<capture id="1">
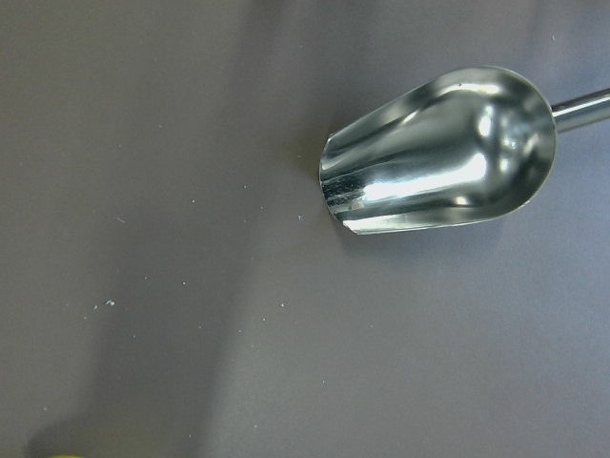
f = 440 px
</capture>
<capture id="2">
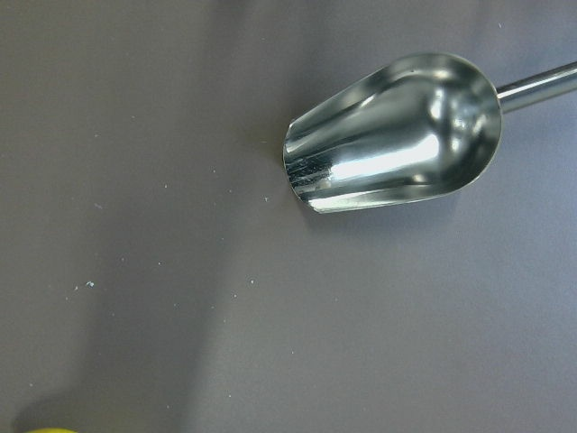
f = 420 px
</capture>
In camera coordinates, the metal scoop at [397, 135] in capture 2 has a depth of 11.6 in.
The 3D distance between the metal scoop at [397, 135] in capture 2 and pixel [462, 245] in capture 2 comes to 4.0 in.
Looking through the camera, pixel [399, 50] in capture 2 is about 12.7 in away.
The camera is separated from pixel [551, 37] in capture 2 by 12.9 in.
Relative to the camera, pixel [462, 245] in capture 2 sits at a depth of 12.7 in.
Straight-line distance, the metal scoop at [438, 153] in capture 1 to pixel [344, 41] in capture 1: 4.2 in.
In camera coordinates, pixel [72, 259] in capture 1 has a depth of 12.1 in.
